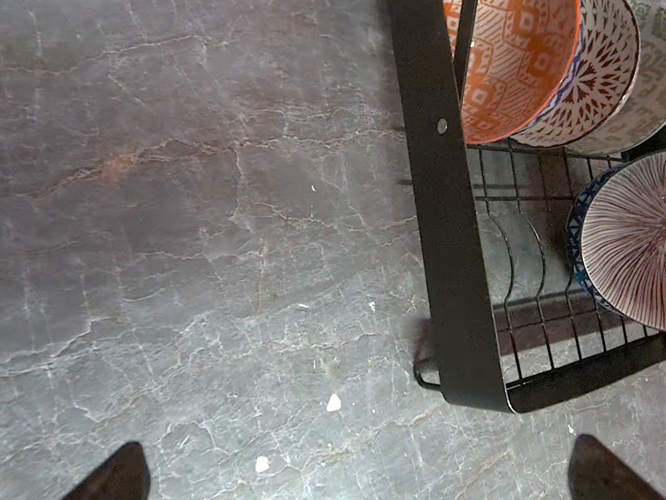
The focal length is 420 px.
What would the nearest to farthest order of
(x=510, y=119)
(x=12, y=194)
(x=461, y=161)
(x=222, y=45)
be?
(x=12, y=194)
(x=461, y=161)
(x=222, y=45)
(x=510, y=119)

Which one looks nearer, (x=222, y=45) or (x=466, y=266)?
(x=466, y=266)

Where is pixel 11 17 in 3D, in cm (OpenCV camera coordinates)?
(-15.5, -10.6, 20.9)

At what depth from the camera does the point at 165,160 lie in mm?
232

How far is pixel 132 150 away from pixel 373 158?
0.151 metres

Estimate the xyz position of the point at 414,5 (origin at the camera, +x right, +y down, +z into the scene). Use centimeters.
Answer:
(5.3, -14.8, 26.4)

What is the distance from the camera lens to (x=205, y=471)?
22.0 centimetres

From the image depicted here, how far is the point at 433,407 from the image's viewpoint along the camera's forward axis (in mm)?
286

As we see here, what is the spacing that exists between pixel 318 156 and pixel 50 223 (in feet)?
0.482

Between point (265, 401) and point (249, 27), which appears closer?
point (265, 401)

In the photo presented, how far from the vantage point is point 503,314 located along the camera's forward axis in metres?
0.329

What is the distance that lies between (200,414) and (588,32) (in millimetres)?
339

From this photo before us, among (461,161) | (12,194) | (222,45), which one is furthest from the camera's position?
(222,45)

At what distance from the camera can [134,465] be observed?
0.315 feet

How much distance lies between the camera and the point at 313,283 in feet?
0.855

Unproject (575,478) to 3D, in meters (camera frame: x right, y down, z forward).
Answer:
(0.053, 0.046, 0.093)

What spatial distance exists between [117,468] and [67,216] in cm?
15.5

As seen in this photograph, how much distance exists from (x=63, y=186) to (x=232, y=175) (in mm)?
81

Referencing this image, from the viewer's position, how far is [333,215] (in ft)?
0.896

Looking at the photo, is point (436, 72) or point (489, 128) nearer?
point (436, 72)

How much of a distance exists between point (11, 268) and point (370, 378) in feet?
0.628

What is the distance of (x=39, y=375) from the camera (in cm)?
19.6

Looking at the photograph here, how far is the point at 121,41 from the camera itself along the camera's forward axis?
23.0 centimetres
